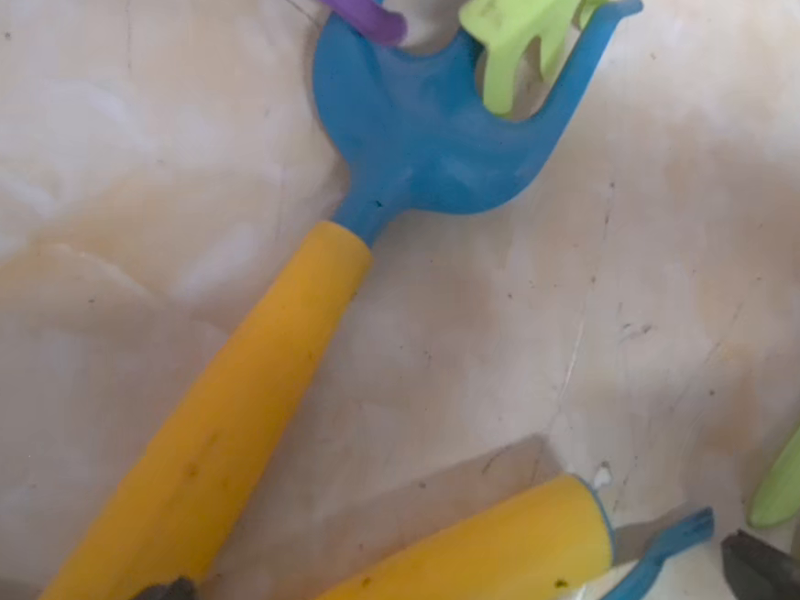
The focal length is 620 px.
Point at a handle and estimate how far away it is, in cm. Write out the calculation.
Pixel: (154, 538)
Endpoints: (158, 431), (248, 496)
Apparent span = √((248 - 158)² + (496 - 431)²) = 111 px
True span ≈ 2.3 cm
Distance from the camera = focal length · true span / apparent span = 620 · 2.3 / 111 = 12.8 cm
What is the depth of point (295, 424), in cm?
15.5
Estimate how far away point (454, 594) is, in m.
0.141
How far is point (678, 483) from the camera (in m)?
0.195
